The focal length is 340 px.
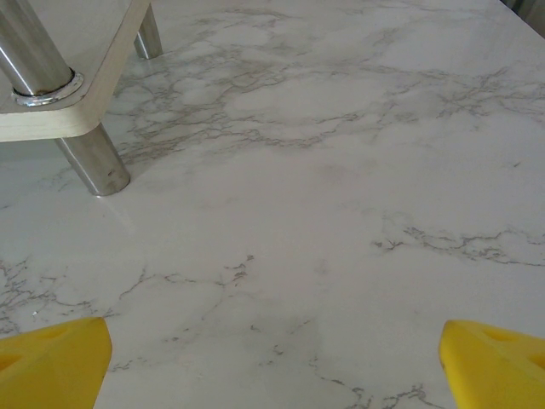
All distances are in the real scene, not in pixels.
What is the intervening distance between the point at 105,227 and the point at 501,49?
13.57 inches

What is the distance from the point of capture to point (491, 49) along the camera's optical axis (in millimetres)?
290

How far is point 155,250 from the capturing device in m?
0.175

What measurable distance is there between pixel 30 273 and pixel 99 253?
0.113 feet

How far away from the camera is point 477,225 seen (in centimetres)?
17.9

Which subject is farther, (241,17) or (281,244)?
(241,17)

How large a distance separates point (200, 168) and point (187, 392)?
126 mm

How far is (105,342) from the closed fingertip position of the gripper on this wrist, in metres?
0.047

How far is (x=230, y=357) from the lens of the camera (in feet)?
0.466

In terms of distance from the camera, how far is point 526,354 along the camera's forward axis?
69 mm

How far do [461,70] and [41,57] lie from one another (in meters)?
0.288

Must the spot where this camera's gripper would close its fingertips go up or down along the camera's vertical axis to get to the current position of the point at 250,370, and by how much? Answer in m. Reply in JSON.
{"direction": "down", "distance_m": 0.032}

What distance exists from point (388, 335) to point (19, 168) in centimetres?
24.1

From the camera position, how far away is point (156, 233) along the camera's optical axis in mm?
182

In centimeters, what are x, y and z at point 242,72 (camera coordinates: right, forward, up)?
(-2.5, 27.8, 11.2)

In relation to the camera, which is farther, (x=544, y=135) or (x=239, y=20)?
(x=239, y=20)

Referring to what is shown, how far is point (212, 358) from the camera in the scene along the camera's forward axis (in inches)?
5.59

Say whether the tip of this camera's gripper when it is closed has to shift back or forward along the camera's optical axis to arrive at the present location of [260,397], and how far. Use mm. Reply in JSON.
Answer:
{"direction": "forward", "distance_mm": 39}

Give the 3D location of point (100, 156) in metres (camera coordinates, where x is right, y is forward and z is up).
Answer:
(-0.093, 0.181, 0.028)

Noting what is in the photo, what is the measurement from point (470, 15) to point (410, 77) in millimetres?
139

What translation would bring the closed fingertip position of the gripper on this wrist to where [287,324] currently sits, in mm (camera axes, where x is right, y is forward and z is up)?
(6, 57, -16)

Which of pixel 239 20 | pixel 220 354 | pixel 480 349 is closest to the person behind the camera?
pixel 480 349

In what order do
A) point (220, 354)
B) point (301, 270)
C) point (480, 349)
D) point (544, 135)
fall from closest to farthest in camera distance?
point (480, 349), point (220, 354), point (301, 270), point (544, 135)

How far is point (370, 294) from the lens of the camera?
0.158 metres

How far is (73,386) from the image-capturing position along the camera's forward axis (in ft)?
0.259

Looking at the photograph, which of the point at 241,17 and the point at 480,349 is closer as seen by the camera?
the point at 480,349

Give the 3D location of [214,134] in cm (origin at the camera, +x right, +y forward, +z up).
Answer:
(-4.0, 23.1, 5.0)
